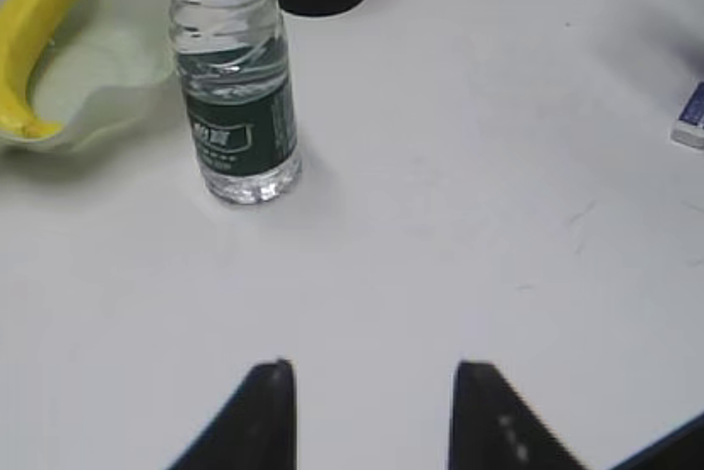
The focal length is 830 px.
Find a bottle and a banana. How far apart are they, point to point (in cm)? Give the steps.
Bottle: at (226, 16), depth ≈ 39.8 cm
Banana: at (34, 9), depth ≈ 54.8 cm
Difference in the image plane ≈ 15.2 cm
Depth difference = 54.8 − 39.8 = 15.0 cm
Distance = √(difference in the image plane² + depth difference²) = √(15.2² + 15.0²) = 21.4 cm
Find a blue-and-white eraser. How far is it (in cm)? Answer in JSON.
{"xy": [694, 128], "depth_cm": 50.0}
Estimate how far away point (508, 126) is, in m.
0.521
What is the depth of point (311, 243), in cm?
46.2
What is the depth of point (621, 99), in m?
0.535
